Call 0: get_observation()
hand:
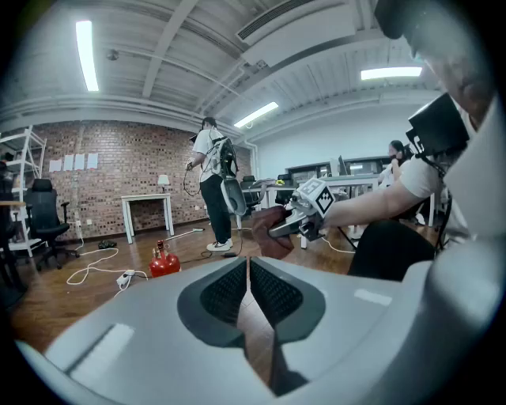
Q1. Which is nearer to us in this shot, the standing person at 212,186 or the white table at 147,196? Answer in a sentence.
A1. In this photo, of the standing person at 212,186 and the white table at 147,196, the one closer to the camera is the standing person.

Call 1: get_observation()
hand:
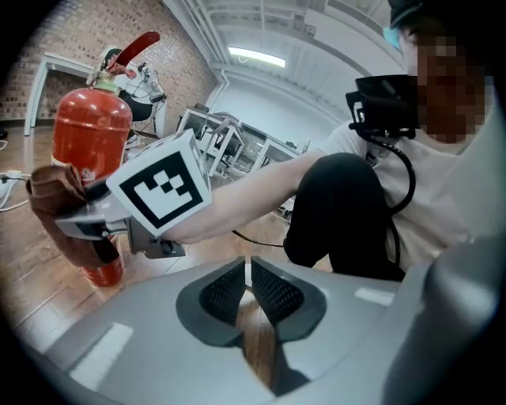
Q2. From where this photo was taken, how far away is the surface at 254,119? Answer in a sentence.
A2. The depth at the surface at 254,119 is 2.59 metres.

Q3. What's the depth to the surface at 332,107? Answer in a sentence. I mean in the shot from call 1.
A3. Relative to the camera, the surface at 332,107 sits at a depth of 2.04 metres.

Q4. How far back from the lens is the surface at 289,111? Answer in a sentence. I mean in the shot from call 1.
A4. The range from the camera to the surface at 289,111 is 2.41 metres.

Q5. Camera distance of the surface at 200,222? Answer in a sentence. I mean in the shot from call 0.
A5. The surface at 200,222 appears at a camera distance of 2.50 metres.

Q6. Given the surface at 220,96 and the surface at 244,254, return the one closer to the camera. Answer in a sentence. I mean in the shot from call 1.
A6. Looking at the surface at 220,96 and the surface at 244,254, what sits nearer the lens is the surface at 244,254.

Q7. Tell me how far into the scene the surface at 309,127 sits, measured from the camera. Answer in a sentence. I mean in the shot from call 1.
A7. From the lens, the surface at 309,127 is about 2.46 metres away.

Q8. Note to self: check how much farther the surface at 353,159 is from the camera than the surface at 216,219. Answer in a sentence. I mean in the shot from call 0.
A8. The extra depth of the surface at 353,159 over the surface at 216,219 is 0.86 metres.

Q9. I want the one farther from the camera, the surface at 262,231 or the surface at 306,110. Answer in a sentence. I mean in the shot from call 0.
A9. Of the pair the surface at 262,231 and the surface at 306,110, the one farther out is the surface at 306,110.

